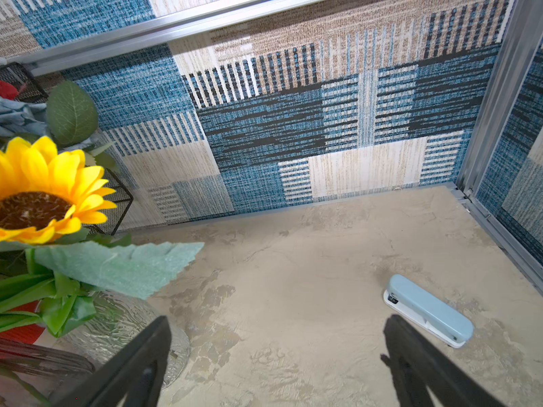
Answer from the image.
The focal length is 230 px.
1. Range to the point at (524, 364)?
10.7 inches
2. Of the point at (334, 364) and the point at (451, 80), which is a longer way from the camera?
the point at (451, 80)
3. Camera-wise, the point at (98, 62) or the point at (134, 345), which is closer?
the point at (134, 345)
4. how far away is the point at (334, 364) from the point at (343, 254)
6.9 inches
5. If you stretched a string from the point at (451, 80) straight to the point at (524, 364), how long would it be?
16.7 inches
